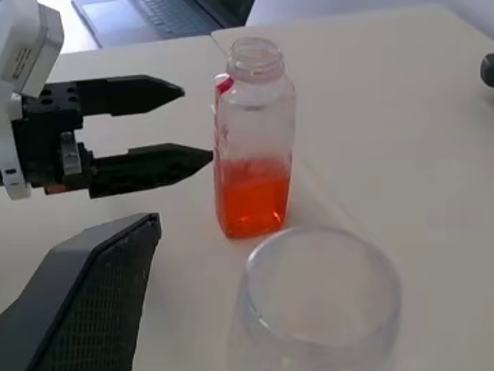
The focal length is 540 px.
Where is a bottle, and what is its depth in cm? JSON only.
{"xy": [257, 93], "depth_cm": 36.1}
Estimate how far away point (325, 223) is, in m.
0.457
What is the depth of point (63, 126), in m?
0.319
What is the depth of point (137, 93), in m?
0.391
